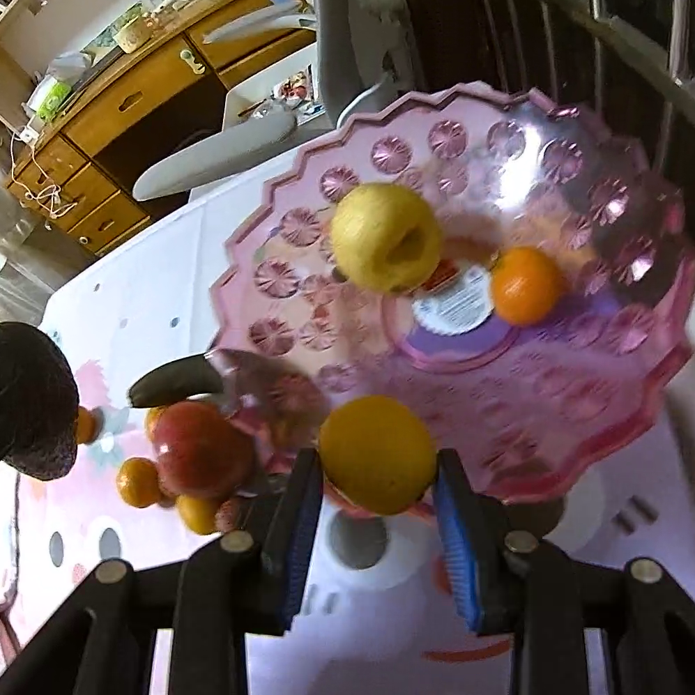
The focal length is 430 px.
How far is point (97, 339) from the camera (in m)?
0.415
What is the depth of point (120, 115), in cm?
92.5
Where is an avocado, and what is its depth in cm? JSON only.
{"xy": [27, 400], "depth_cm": 12.1}
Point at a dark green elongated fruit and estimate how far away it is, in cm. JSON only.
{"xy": [177, 390], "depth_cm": 28.0}
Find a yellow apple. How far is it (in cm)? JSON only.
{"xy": [386, 236], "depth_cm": 23.3}
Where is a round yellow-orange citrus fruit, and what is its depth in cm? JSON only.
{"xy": [377, 454], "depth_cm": 10.7}
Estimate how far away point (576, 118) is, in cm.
21.7
